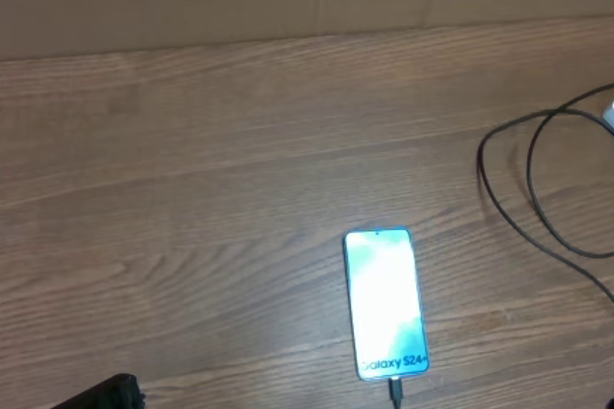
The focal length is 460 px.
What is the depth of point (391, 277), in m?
0.503
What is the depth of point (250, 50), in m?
0.566
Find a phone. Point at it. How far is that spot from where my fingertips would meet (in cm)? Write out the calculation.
Where the fingertips would meet: pixel (362, 400), depth ≈ 9.5 cm
Phone: pixel (383, 283), depth ≈ 50.0 cm
Ahead = object depth − fingertip depth = 50.0 − 9.5 = 40.5 cm
Right of the fingertips ≈ 1.8 cm
Down from the fingertips ≈ 1.7 cm
Straight-line distance = √(ahead² + right² + down²) = √(40.5² + 1.8² + 1.7²) = 40.6 cm
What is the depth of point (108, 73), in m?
0.525
